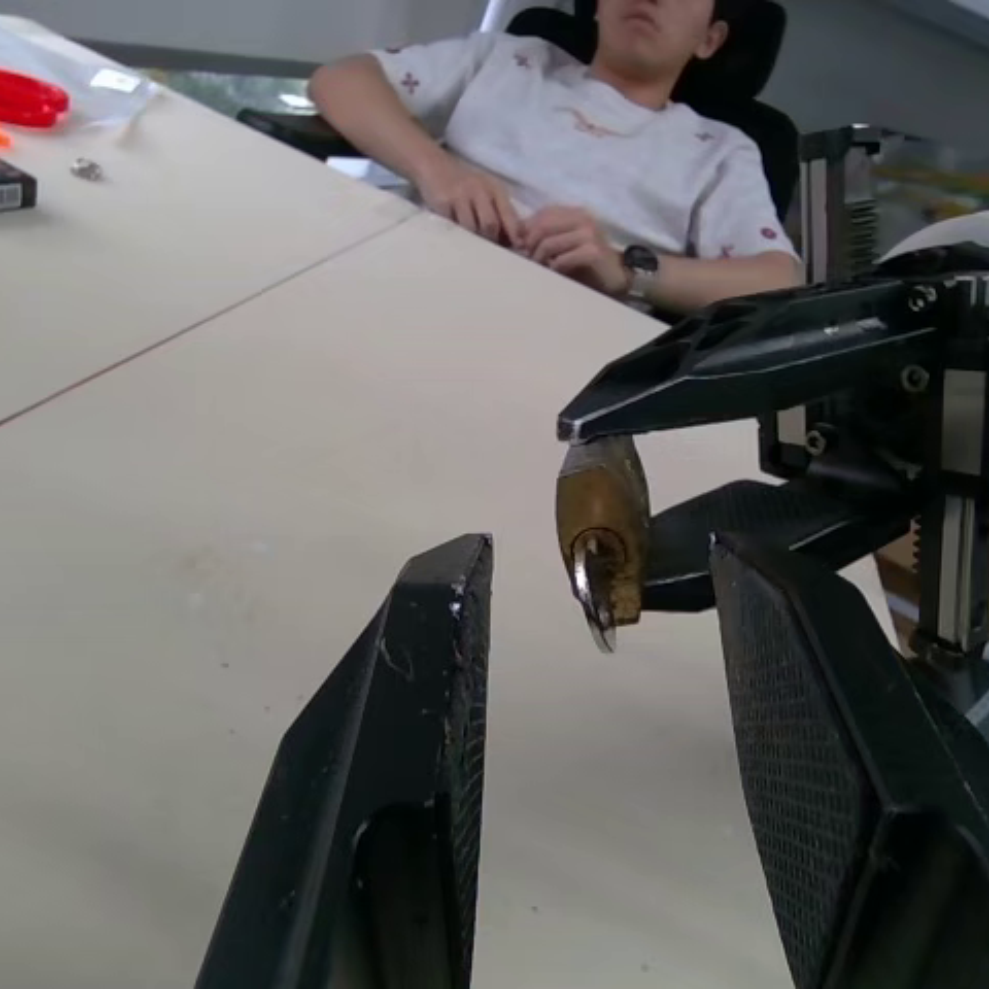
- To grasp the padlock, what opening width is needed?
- 13 millimetres
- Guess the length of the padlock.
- 27 millimetres
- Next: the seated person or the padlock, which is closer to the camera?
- the padlock
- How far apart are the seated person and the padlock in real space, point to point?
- 965 millimetres
